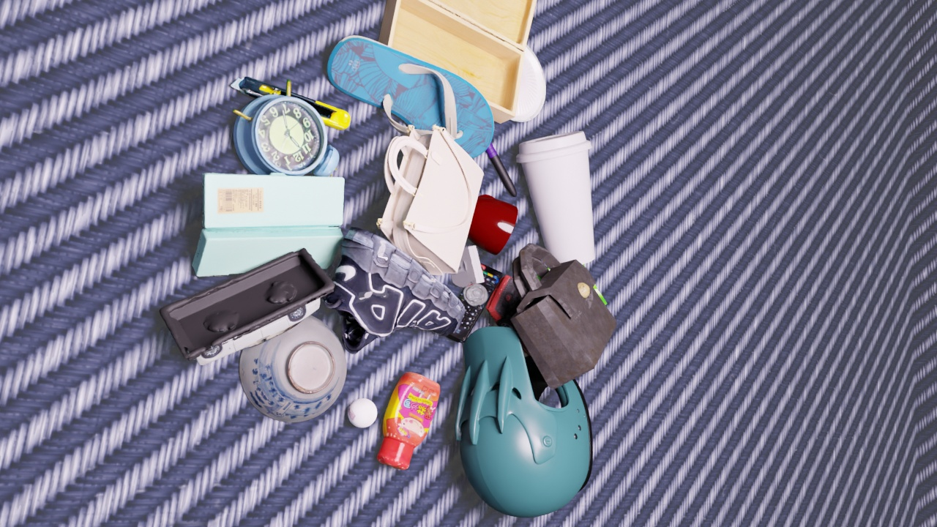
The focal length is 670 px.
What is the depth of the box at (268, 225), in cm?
85.5
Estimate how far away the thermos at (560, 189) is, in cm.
117.8
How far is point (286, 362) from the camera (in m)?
0.855
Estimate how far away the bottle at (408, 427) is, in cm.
97.8
